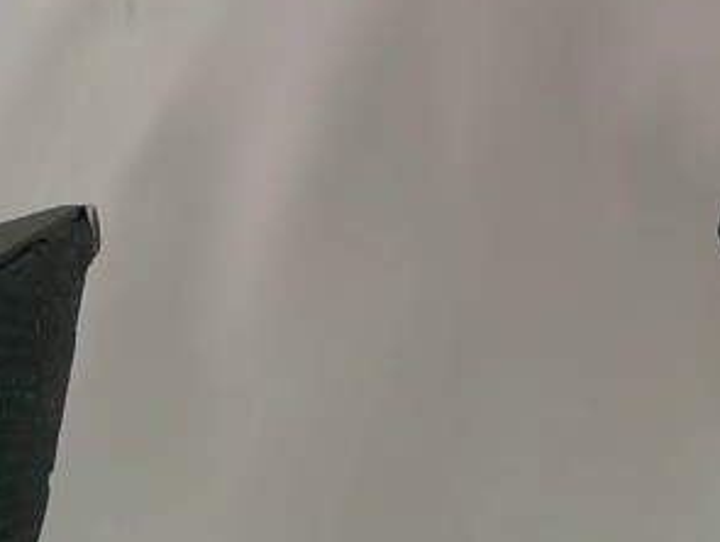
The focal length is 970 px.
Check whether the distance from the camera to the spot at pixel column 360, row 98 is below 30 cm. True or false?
True
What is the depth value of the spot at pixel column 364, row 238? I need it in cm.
16.0 cm, roughly.
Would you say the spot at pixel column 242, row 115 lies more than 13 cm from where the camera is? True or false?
True
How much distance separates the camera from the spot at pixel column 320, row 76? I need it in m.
Depth: 0.174 m.
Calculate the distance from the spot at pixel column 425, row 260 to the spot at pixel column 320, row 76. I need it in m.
About 0.041 m apart.
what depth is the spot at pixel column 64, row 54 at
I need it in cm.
17.7 cm or so.
